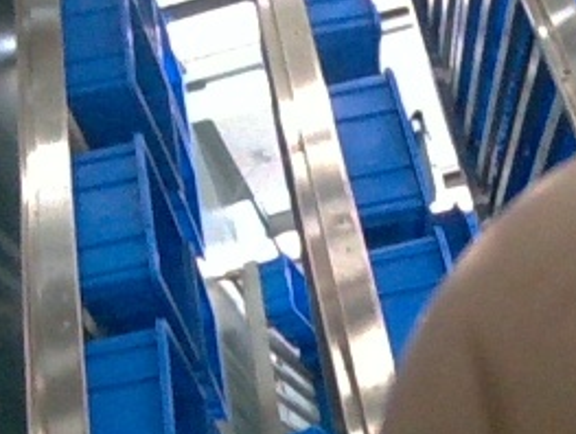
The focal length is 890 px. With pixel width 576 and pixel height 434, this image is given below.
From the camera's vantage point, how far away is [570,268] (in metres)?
0.07

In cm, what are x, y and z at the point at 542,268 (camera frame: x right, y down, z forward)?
(2.2, 0.4, 7.3)

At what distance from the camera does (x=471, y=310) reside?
78mm

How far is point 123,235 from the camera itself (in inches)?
70.24

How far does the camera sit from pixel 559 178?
0.269 feet

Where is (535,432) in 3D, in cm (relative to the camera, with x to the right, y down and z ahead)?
(1.9, 1.7, 6.6)

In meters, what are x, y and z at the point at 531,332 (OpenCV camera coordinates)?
(0.020, 0.009, 0.071)

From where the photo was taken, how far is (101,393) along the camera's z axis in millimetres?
1635

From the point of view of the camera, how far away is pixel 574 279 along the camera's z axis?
7.0 cm

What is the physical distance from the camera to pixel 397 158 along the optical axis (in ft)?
5.67

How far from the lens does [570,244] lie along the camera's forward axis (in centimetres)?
7.2

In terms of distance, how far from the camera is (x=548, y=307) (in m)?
0.07
